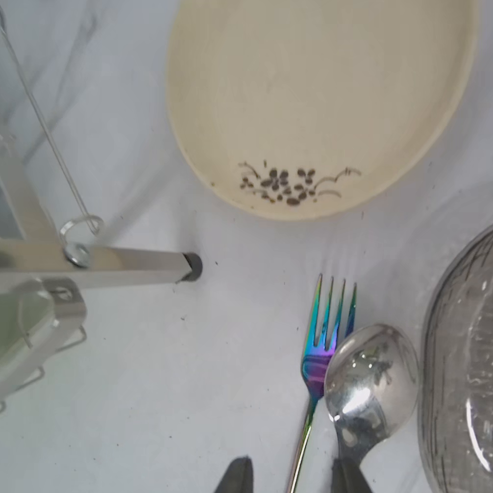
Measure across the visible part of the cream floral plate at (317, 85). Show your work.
Actual span ≈ 14.9 cm
Opposite edges: (168, 106), (456, 106)
Span in pixels = 456 - 168 = 288 px
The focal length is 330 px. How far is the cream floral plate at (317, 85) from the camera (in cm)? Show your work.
Depth = focal length * actual span / span in pixels = 330 * 14.9 / 288 = 17.1 cm
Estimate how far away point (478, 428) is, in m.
0.153
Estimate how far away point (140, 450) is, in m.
0.214
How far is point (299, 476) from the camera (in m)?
0.180
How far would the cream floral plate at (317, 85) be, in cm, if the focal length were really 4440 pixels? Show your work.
Depth = focal length * actual span / span in pixels = 4440 * 14.9 / 288 = 229.7 cm
